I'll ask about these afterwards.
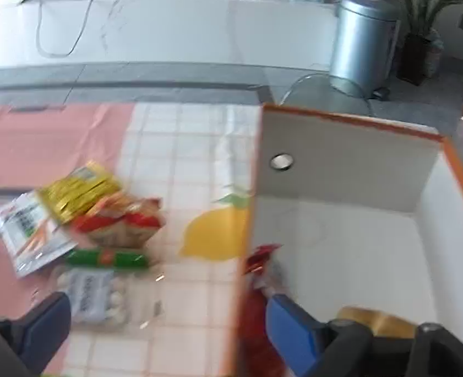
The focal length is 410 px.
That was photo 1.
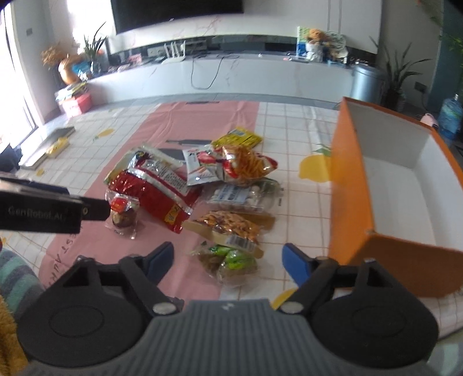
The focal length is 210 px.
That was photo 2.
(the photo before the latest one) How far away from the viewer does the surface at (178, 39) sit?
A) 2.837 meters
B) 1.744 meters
B) 1.744 meters
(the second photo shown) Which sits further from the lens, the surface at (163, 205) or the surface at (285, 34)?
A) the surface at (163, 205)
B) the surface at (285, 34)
B) the surface at (285, 34)
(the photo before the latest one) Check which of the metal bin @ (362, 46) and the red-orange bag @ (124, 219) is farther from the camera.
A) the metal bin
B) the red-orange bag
A) the metal bin
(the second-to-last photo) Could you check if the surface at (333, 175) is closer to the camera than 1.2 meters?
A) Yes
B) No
A) Yes
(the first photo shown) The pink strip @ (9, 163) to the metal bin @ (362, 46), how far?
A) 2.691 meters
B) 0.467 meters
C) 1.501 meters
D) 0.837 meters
C) 1.501 meters
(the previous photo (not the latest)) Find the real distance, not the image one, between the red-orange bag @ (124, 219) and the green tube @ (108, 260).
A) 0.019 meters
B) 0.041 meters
B) 0.041 meters
